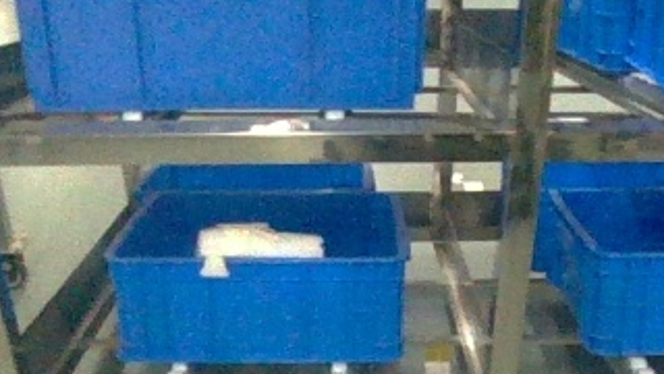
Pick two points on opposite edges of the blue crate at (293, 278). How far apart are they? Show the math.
Physical span ≈ 39.8 cm
Opposite edges: (115, 278), (403, 278)
Span in the image = 403 − 115 = 288 px
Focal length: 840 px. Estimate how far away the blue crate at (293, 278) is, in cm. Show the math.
Distance from the camera = focal length × physical span / span in the image = 840 × 39.8 / 288 = 116.1 cm
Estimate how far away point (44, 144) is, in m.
0.919
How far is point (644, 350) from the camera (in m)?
1.246
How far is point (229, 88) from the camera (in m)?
0.954
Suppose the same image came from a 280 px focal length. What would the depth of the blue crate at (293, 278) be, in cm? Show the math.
Distance from the camera = focal length × physical span / span in the image = 280 × 39.8 / 288 = 38.7 cm
